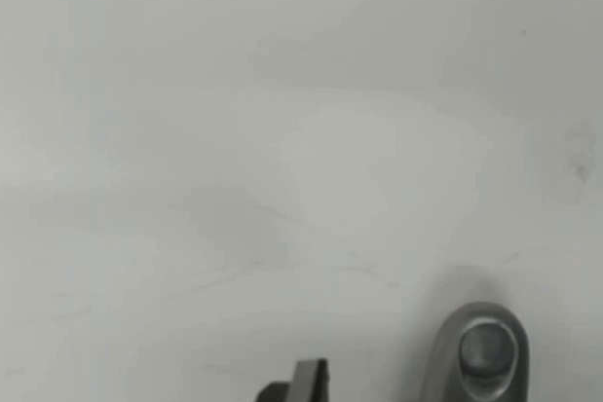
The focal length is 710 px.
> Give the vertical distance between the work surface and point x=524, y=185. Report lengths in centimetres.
0.0
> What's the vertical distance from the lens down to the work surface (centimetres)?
18.2
